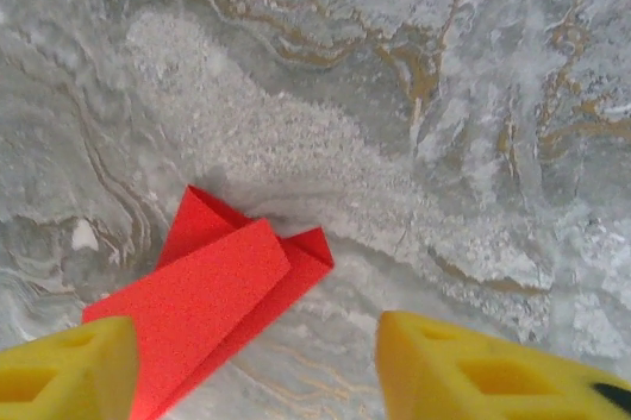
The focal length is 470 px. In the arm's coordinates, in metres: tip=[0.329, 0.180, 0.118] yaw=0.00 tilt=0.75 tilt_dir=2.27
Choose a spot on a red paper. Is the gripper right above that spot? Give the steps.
Red paper: at (225, 279)
Where the gripper would land: (392, 275)
Offset right in the image ≈ -0.051 m
Offset up in the image ≈ 0.000 m
Image right, in the arm's axes = (cos(yaw), sin(yaw)) = (cos(0.00), sin(0.00)) = (1.000, 0.000)
Image up, in the arm's axes = (-sin(yaw), cos(yaw)) = (0.000, 1.000)
Move = offset right · image right + offset up · image up = -0.051 · (1.000, 0.000) + 0.000 · (0.000, 1.000) = (-0.051, 0.000) m
Goal = tip + move = (0.329, 0.180) + (-0.051, 0.000) = (0.278, 0.180) m
Distance to move = √((-0.051)² + 0.000²) = 0.051 m
Lined up (within 0.02 m)? 0.051 ≥ 0.02, so no
